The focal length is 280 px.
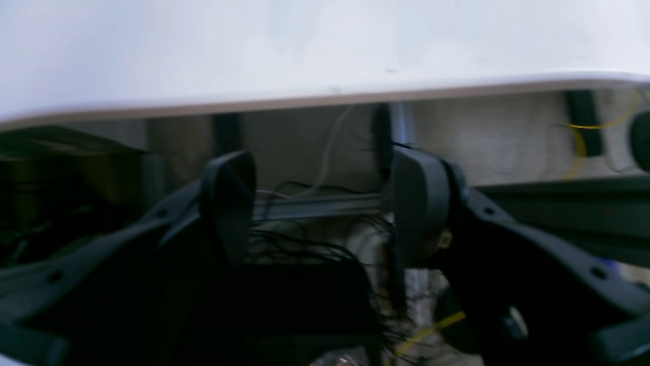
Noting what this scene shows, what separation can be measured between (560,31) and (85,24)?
31.0 centimetres

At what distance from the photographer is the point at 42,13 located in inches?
7.12

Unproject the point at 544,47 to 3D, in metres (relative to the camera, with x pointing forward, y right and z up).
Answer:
(0.173, 0.136, 0.088)

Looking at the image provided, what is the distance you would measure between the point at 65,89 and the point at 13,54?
0.151 feet

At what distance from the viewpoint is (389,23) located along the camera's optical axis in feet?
0.570

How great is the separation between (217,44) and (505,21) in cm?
18.2

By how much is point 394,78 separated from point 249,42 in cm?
9.4

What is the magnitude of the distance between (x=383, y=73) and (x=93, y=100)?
19.0 centimetres

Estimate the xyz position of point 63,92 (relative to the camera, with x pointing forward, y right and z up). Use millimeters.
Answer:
(180, -177, 62)

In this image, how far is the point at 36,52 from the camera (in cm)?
18.1

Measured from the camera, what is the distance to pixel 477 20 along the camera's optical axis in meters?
0.172

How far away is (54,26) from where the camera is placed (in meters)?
0.181

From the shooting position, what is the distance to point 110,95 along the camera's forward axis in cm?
17.9

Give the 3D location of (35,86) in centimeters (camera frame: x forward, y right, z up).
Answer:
(18.1, -19.8, 6.7)

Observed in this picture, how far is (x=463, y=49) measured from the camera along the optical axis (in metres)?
0.173

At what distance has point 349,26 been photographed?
17.4 cm

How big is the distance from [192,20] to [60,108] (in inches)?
4.22

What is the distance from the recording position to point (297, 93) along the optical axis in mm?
175
